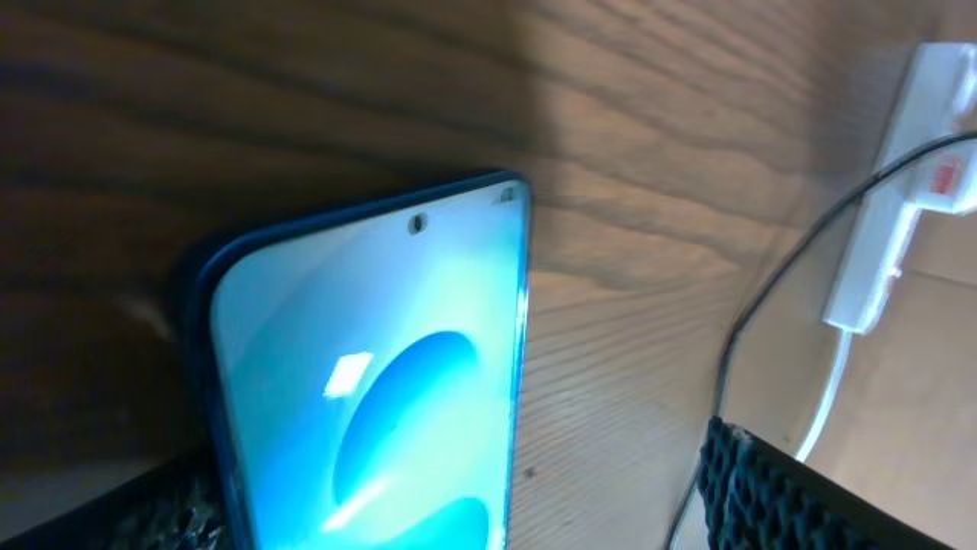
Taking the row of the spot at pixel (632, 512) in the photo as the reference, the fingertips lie above it.
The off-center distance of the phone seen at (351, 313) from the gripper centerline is 2 cm to the left.
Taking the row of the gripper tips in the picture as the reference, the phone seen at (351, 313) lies above it.
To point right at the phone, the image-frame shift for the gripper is up.
